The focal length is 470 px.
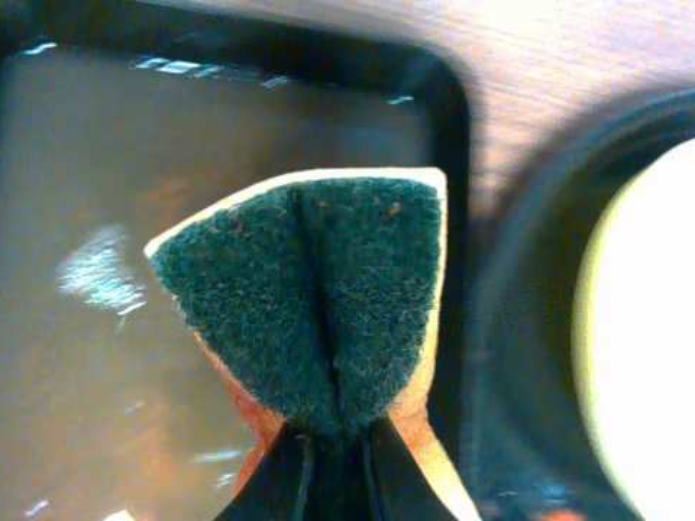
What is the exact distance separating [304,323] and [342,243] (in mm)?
15

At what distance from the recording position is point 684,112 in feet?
0.765

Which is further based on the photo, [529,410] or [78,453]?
[529,410]

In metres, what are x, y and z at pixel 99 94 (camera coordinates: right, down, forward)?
(-0.097, -0.065, 0.181)

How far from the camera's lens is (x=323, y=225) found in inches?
3.15

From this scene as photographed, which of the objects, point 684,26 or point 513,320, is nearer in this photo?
point 513,320

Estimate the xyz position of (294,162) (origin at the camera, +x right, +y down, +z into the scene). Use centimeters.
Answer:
(-2.2, -4.1, 19.7)

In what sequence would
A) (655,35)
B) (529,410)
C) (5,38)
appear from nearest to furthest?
(5,38) < (529,410) < (655,35)

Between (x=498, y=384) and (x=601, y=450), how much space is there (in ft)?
0.200

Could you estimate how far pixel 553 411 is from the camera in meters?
0.215

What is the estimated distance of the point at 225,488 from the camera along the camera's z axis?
7.08 inches

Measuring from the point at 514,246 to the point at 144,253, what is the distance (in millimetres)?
157

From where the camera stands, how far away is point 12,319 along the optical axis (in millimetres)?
167

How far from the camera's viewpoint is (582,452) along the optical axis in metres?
0.217

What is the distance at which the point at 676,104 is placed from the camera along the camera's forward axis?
0.233 m

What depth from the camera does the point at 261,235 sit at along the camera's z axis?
7.8cm

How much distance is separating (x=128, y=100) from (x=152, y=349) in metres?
0.099
